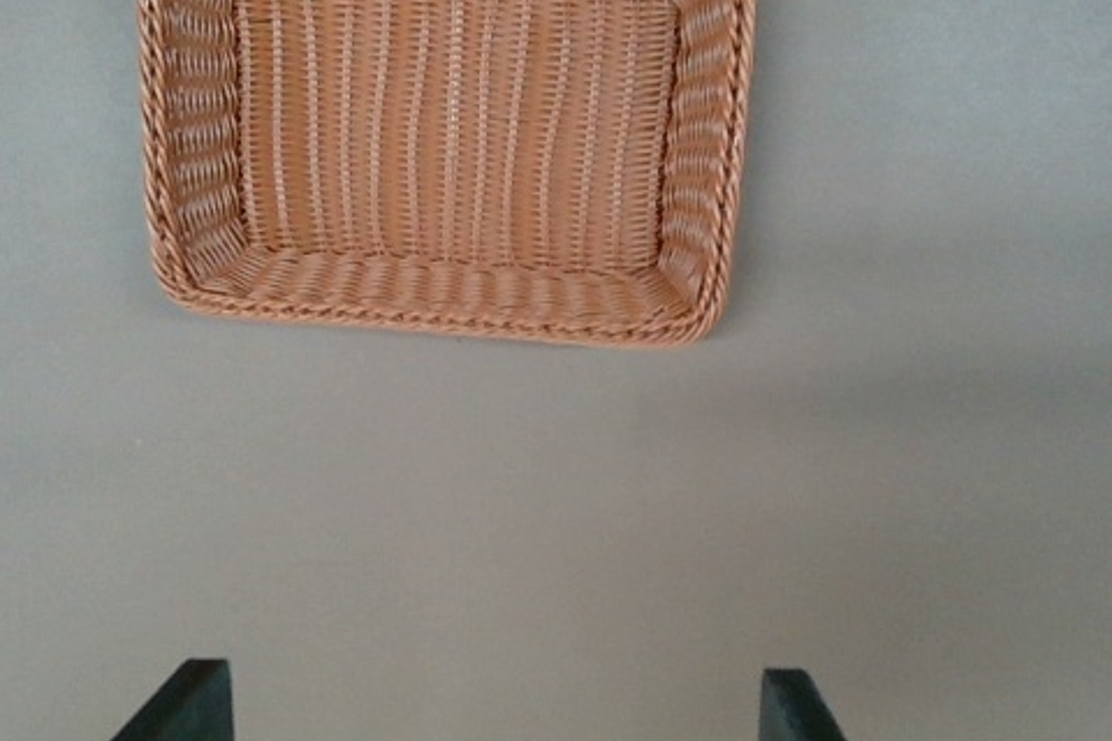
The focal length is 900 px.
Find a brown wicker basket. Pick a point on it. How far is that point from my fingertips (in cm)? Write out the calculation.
Where the fingertips would meet: at (497, 717), depth ≈ 16.4 cm
Brown wicker basket: at (441, 107), depth ≈ 56.6 cm
Ahead = object depth − fingertip depth = 56.6 − 16.4 = 40.2 cm
Right of the fingertips ≈ -6.1 cm
Down from the fingertips ≈ -23.3 cm
Distance = √(ahead² + right² + down²) = √(40.2² + (-6.1)² + (-23.3)²) = 46.9 cm
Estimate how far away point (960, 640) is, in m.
0.650
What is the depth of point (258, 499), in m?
0.632
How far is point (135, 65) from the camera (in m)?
0.566
